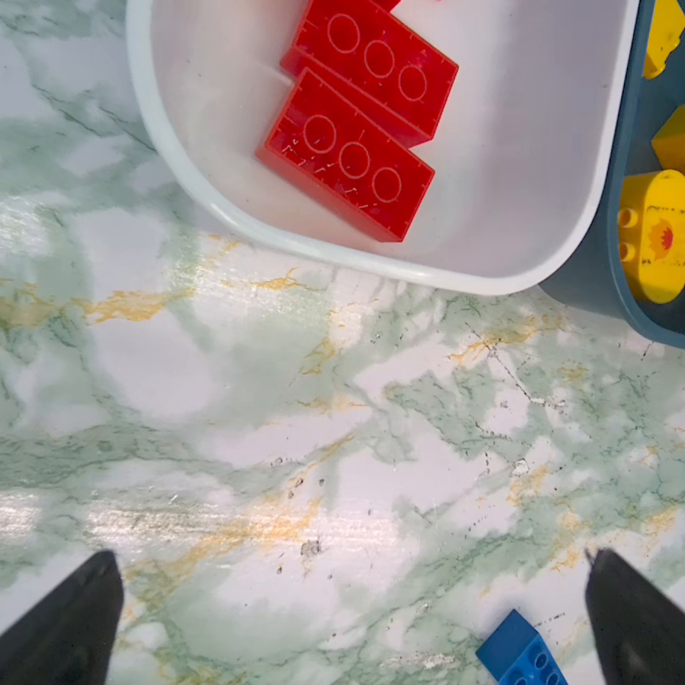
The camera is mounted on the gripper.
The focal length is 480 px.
[request] how far r the fingers from the blue lego near (514,654)
a: 13 cm b: 22 cm
[reply] b
[request] how much the gripper must go left-right, up-down and front-back for touching the white tub near (532,23)?
a: right 9 cm; down 10 cm; forward 19 cm b: right 9 cm; up 10 cm; forward 19 cm c: left 9 cm; down 10 cm; forward 19 cm d: left 9 cm; up 10 cm; forward 19 cm
[reply] b
